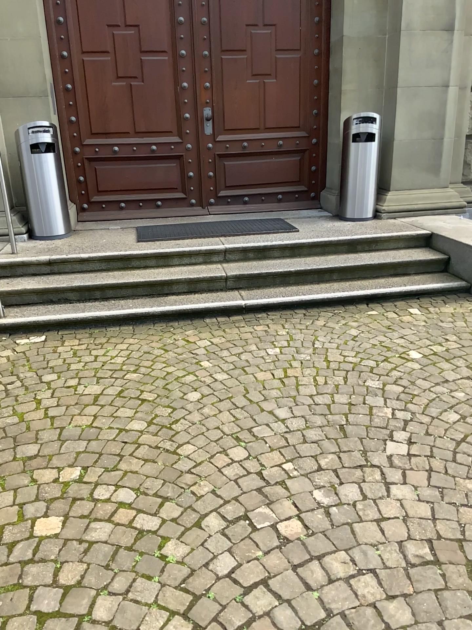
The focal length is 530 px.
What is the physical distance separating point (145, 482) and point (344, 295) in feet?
7.89

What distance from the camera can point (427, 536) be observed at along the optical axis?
73.3 inches

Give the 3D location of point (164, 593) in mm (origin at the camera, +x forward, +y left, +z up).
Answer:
(1673, 224, -907)

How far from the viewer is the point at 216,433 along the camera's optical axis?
2.52m

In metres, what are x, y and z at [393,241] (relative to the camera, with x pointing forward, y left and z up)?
(4.65, -1.40, 0.59)

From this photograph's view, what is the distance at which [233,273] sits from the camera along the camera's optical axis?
14.2ft

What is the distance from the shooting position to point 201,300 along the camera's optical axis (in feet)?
13.3

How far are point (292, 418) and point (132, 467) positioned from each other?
0.82 metres

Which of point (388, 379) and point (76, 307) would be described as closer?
point (388, 379)

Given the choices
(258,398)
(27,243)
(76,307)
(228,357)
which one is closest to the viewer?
(258,398)

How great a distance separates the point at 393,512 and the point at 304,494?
341mm

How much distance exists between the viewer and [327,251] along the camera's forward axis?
465cm

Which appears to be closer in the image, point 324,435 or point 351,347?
point 324,435

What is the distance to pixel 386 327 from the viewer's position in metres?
3.67

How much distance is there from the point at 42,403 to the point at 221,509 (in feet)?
4.20

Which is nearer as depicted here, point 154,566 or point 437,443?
point 154,566

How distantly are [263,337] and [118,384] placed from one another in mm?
1070

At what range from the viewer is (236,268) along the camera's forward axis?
4.39m

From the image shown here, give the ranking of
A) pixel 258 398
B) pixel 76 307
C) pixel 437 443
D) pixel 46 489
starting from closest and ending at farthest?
pixel 46 489, pixel 437 443, pixel 258 398, pixel 76 307

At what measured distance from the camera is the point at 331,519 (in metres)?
1.97

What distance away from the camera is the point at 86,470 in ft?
7.44

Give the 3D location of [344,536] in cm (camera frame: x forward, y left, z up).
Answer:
(188, -39, -82)

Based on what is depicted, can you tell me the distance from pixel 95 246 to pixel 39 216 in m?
0.73
